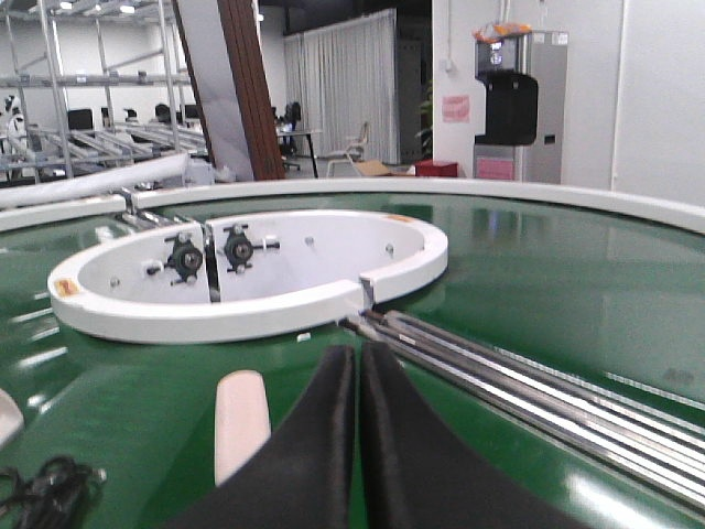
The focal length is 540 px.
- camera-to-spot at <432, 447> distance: 3.0 inches
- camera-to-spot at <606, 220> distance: 45.9 inches
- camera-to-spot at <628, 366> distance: 21.8 inches
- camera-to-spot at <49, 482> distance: 15.3 inches
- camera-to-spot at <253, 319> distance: 25.2 inches
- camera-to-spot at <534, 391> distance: 20.1 inches
